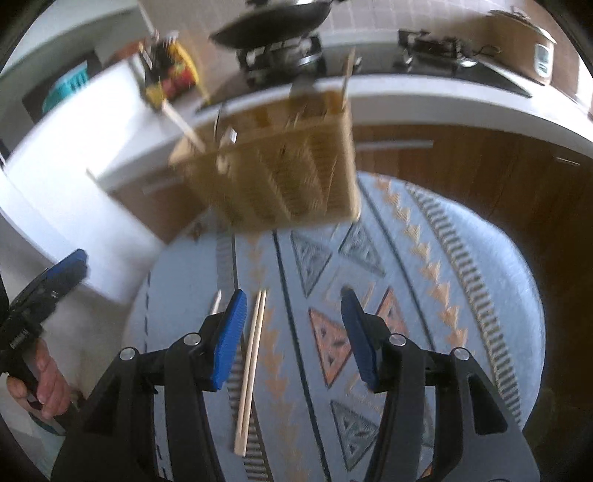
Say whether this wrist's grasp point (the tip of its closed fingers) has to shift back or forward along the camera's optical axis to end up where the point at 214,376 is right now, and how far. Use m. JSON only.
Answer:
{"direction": "back", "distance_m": 0.069}

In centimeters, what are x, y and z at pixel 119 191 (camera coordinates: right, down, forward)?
(-47.4, -13.5, 46.9)

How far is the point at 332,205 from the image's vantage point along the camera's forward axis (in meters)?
0.254

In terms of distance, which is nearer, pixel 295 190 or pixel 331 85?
pixel 295 190

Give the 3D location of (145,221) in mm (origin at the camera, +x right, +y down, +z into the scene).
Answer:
(-460, -60, 592)

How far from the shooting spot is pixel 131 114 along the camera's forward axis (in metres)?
0.512

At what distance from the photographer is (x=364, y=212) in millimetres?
278

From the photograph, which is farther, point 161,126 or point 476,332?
point 161,126

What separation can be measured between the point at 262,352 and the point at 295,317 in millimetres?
52

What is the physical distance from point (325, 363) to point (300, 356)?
0.027 m

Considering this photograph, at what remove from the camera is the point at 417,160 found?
1.113 ft

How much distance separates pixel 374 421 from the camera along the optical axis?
0.513 feet

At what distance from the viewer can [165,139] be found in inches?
13.89

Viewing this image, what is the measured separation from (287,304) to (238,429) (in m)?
0.156

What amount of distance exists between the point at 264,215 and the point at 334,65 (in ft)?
1.163

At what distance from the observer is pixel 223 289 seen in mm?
277

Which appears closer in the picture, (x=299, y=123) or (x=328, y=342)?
(x=299, y=123)

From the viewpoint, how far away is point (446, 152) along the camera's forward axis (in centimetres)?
31.1

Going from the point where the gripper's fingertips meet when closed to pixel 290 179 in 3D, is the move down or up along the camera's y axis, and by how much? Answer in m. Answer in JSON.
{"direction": "up", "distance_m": 0.098}

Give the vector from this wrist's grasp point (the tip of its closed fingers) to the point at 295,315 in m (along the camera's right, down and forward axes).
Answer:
(-0.001, 0.043, 0.106)

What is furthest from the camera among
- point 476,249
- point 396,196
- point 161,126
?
point 161,126

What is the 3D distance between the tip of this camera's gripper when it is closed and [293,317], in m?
0.115

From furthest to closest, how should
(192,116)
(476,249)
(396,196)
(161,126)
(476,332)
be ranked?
(161,126), (192,116), (396,196), (476,249), (476,332)

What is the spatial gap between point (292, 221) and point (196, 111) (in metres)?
0.337

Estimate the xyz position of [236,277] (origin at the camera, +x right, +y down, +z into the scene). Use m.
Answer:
(-0.075, 0.046, 0.281)

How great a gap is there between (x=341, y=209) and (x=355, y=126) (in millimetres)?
144

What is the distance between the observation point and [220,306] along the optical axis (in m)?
0.265
